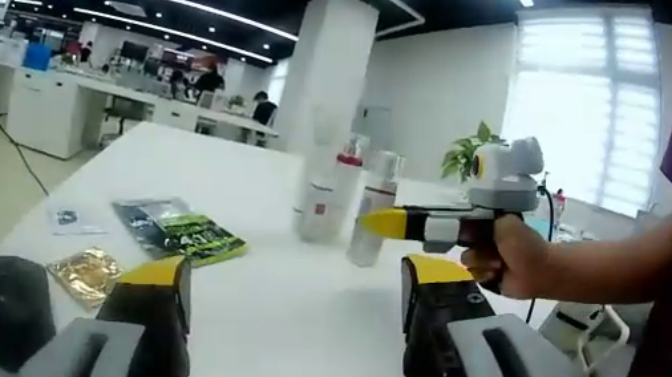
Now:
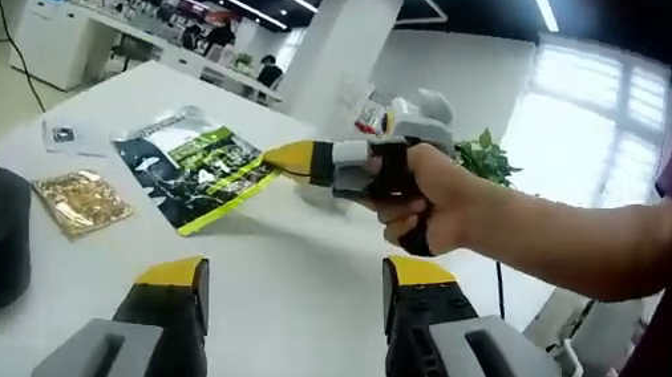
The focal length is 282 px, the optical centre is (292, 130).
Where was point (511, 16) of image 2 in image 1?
[486, 2]
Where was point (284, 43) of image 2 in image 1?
[273, 76]
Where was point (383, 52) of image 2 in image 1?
[368, 67]
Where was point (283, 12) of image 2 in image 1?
[266, 46]
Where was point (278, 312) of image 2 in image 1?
[273, 351]
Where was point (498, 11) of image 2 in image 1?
[472, 0]
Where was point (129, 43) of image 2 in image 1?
[121, 103]
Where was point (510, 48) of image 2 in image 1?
[492, 34]
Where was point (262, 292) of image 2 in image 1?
[258, 336]
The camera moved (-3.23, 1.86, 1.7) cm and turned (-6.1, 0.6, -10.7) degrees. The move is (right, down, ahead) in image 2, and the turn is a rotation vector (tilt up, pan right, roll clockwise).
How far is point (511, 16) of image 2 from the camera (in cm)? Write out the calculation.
Match in image 1: (486, 2)
Lens distortion: too large to triangulate
Estimated depth ≈ 207.5 cm
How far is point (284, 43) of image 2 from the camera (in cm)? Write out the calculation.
Match in image 1: (273, 76)
Lens distortion: small
With the camera's turn undone = (273, 76) rotated by (6.1, -0.6, 10.7) degrees = (283, 41)
Parallax in y = 41 - 43 = -2 px, too small to triangulate
Estimated depth ≈ 507.2 cm
